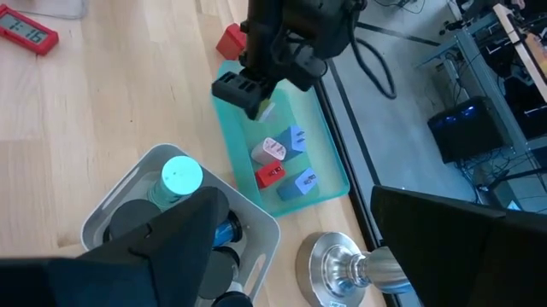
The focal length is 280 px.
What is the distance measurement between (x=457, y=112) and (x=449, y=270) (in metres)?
2.981

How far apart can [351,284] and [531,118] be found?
2.816 meters

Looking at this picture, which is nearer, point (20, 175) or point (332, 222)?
point (20, 175)

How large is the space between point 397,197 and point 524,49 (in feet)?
10.034

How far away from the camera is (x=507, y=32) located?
2324 mm

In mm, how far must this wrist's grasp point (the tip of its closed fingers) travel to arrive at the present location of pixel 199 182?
219

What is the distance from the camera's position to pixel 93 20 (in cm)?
41.4

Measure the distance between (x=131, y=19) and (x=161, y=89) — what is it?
0.429 feet

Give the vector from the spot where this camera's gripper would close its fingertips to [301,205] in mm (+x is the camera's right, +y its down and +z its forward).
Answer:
(36, 68, 345)

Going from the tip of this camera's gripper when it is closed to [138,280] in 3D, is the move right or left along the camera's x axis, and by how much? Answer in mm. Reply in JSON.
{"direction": "left", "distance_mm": 38}

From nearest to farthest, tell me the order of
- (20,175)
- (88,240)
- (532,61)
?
1. (88,240)
2. (20,175)
3. (532,61)

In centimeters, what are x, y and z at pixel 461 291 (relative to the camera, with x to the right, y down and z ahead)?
(4.5, 3.3, 6.5)

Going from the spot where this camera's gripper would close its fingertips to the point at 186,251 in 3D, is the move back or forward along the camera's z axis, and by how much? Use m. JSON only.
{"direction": "back", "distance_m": 0.032}

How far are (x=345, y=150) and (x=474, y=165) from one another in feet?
9.127

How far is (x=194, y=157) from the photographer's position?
42.5 centimetres

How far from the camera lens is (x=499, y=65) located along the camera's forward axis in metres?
2.520

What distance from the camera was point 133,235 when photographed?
6.7 cm

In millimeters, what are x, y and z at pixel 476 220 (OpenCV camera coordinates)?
(47, 16, 63)

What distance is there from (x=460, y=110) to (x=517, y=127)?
441mm

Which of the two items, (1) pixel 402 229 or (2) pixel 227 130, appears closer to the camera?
(1) pixel 402 229

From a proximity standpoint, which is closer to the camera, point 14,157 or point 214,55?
point 14,157

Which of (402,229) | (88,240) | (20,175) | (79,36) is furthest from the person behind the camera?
(79,36)

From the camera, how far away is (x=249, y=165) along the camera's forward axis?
39.5 cm

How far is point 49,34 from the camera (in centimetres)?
36.1

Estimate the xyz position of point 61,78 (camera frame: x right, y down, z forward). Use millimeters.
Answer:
(-279, -97, 364)

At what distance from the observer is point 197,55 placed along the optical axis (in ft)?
1.623

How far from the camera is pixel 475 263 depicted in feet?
0.199
